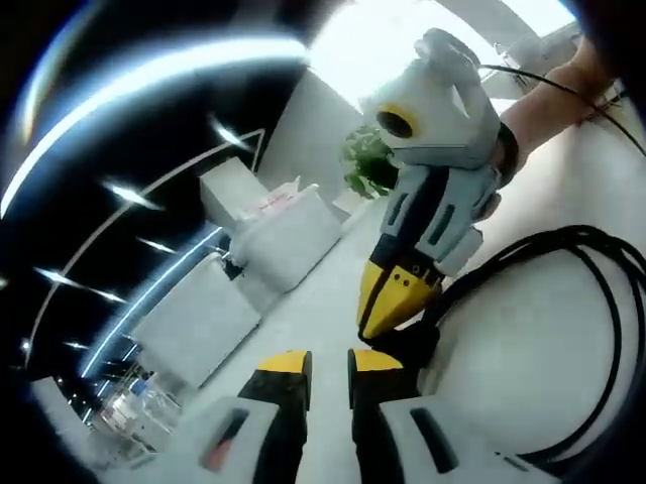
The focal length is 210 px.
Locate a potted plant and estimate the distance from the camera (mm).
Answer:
(365,166), 882 mm

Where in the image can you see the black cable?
[617,341]

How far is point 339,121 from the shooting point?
2465 millimetres

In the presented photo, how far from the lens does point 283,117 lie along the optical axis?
2908 millimetres

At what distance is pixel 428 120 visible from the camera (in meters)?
0.087

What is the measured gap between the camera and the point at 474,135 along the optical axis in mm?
79

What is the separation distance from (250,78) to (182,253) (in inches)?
144.41

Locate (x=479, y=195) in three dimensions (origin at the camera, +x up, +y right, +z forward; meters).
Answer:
(0.027, 0.080, 0.092)

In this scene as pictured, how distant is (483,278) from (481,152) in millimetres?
93

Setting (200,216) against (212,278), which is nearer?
(212,278)

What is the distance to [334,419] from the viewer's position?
0.119 metres

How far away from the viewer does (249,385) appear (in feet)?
0.214

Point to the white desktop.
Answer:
[525, 353]

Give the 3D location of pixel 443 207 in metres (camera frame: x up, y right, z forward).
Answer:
(0.023, 0.066, 0.112)

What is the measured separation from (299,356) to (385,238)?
3.84 inches

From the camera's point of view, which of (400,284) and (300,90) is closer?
(400,284)

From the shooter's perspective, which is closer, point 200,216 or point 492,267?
point 492,267

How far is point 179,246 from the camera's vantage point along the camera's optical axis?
12.181 ft

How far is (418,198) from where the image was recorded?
5.36 inches

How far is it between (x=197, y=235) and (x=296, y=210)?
164.62 inches
